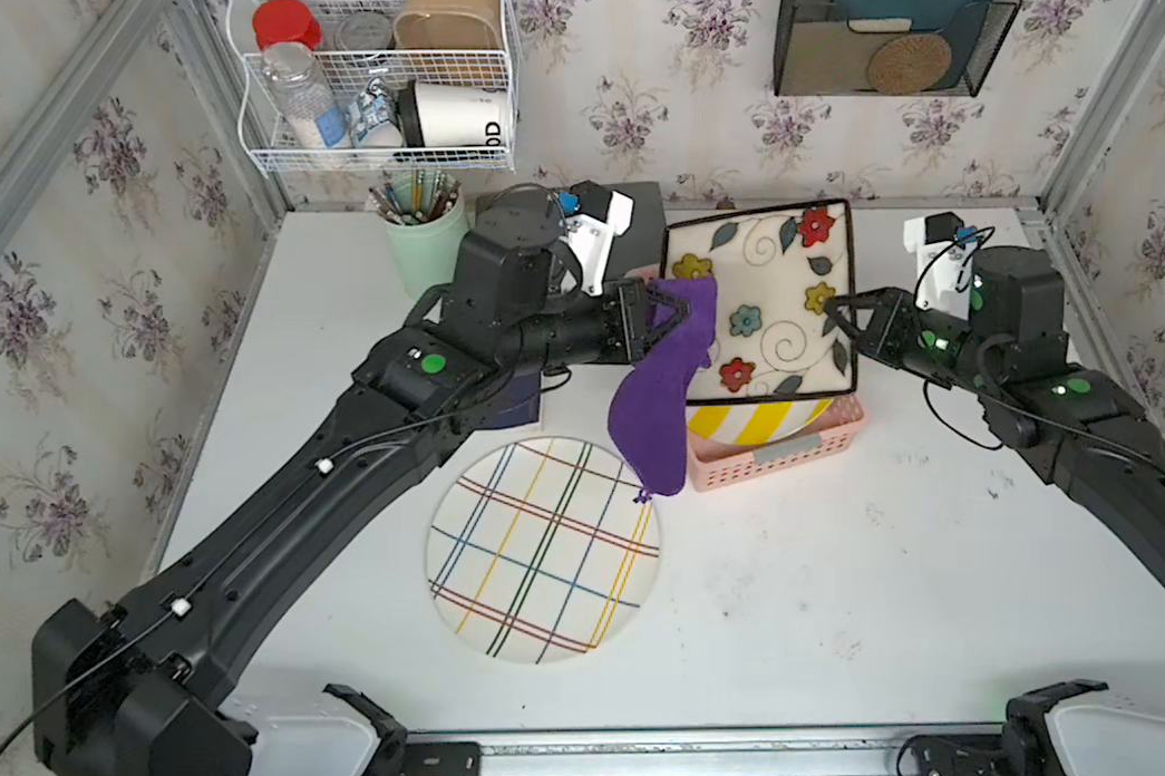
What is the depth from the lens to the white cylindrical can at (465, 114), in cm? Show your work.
True size ≈ 11.2 cm
Edges: (417, 114), (513, 114)
Size in pixels = 513 − 417 = 96 px
Focal length ≈ 810 px
Distance = focal length × true size / size in pixels = 810 × 11.2 / 96 = 94.5 cm
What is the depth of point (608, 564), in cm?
88.0
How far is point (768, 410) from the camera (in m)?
0.944
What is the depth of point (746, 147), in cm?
120.1
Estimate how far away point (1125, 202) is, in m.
1.092
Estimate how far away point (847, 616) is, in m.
0.850
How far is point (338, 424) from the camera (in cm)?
49.4
